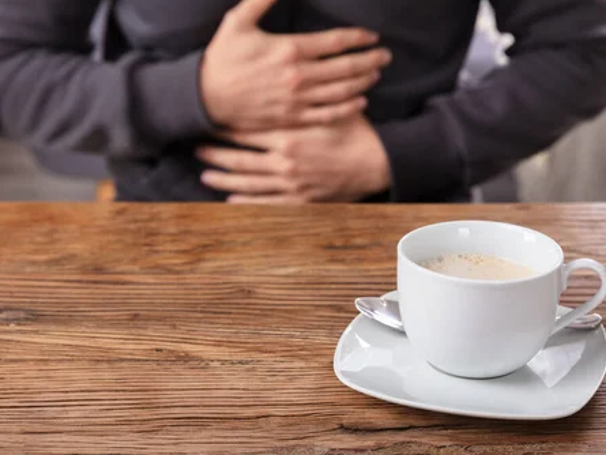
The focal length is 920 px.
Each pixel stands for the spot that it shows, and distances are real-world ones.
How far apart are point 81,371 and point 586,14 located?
0.69 m

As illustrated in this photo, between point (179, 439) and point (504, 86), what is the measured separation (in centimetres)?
63

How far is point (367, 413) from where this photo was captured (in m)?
0.48

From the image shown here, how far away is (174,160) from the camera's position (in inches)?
39.2

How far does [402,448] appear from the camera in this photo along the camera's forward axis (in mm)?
447

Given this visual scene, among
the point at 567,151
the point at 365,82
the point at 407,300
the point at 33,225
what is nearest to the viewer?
the point at 407,300

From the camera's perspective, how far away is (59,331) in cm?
57

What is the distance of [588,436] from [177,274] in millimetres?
313

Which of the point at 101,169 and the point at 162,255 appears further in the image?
the point at 101,169

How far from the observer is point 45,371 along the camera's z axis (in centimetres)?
53

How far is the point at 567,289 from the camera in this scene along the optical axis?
2.05 feet

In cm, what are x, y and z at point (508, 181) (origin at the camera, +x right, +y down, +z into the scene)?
(46, -10, 202)

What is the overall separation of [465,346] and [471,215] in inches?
10.3

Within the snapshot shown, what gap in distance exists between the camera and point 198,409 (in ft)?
1.58

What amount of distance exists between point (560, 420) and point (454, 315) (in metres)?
0.08

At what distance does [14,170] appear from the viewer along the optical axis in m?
2.90

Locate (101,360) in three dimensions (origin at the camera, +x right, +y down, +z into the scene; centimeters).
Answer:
(-12, 8, 54)

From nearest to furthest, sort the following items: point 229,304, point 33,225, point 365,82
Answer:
point 229,304
point 33,225
point 365,82

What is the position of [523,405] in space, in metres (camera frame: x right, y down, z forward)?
(0.11, 0.09, 0.47)

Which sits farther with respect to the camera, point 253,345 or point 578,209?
point 578,209

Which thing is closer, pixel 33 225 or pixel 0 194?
pixel 33 225

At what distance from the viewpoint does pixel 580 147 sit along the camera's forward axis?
200 centimetres

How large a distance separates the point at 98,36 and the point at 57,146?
3.64 ft
